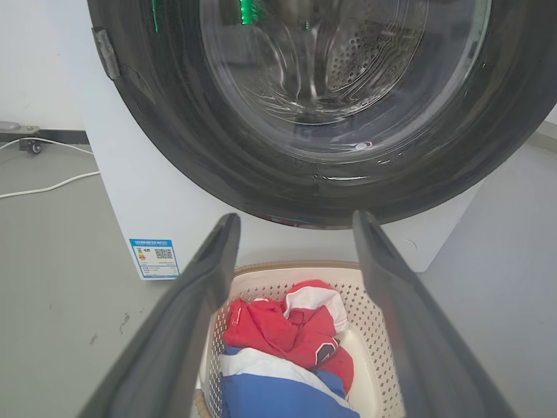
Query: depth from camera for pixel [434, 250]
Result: Roughly 58.2 cm from the viewpoint.
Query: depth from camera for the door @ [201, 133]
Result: Roughly 35.9 cm from the viewpoint.
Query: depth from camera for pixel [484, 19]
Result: Roughly 28.4 cm from the viewpoint.
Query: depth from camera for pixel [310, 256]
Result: Roughly 56.2 cm from the viewpoint.
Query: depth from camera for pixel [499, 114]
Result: Roughly 32.2 cm from the viewpoint.
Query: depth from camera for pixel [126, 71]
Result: Roughly 30.1 cm from the viewpoint.
